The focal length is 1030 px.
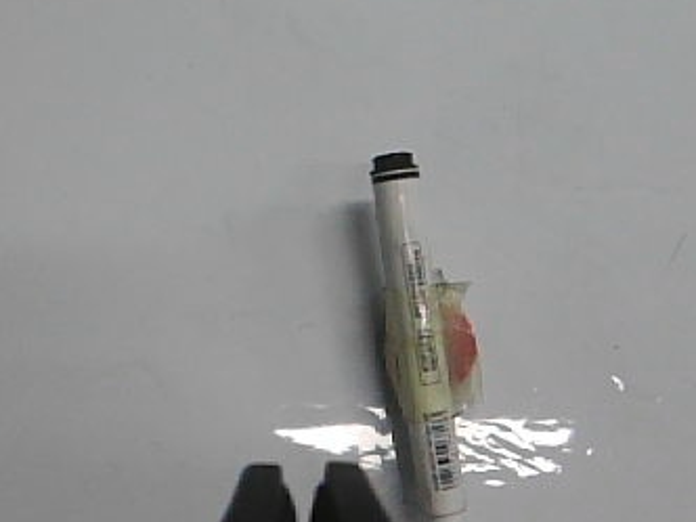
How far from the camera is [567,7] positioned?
35.8 cm

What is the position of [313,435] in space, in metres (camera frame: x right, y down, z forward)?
(-0.011, 0.056, 0.335)

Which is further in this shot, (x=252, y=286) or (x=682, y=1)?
(x=682, y=1)

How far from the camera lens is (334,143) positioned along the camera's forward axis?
0.343m

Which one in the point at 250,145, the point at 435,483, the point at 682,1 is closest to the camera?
the point at 435,483

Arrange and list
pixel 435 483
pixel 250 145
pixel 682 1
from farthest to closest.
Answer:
pixel 682 1 → pixel 250 145 → pixel 435 483

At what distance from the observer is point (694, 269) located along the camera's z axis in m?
0.359

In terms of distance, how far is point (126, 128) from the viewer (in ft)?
1.092

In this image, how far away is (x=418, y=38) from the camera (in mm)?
349

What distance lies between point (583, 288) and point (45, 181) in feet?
0.596

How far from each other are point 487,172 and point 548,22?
2.23 inches

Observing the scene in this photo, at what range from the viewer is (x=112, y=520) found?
1.062ft

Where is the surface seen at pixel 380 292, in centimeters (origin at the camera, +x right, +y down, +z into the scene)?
(1.1, 1.0, 34.2)

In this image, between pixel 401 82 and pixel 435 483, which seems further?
pixel 401 82

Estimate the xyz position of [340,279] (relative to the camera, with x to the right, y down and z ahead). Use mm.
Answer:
(-2, 6, 340)

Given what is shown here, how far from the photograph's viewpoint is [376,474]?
33.6cm

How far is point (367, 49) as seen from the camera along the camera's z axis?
34.7 cm

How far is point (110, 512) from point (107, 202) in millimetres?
98

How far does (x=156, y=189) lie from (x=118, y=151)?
1.7 cm

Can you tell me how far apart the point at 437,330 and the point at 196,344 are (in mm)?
78

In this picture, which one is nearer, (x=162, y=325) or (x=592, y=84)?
(x=162, y=325)

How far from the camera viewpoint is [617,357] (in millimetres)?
353

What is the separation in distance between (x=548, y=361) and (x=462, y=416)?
0.114ft
